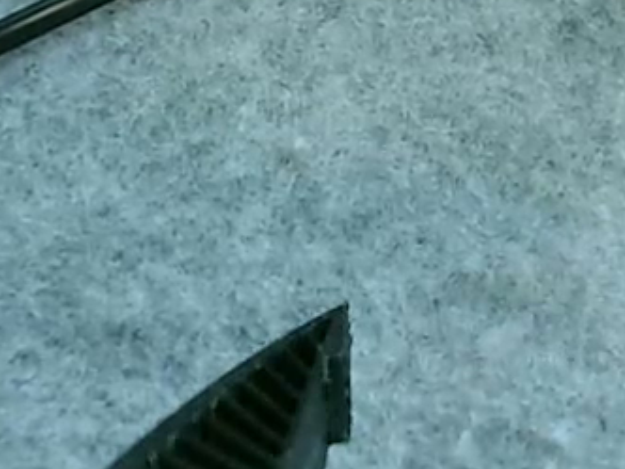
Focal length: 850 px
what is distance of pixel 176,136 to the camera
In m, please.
0.152 meters
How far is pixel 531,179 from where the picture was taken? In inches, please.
6.2 inches
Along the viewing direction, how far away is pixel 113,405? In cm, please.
14.2 centimeters
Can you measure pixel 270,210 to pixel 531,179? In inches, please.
1.9 inches
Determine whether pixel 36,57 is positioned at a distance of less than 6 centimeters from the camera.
no
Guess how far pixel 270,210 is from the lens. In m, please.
0.151 meters
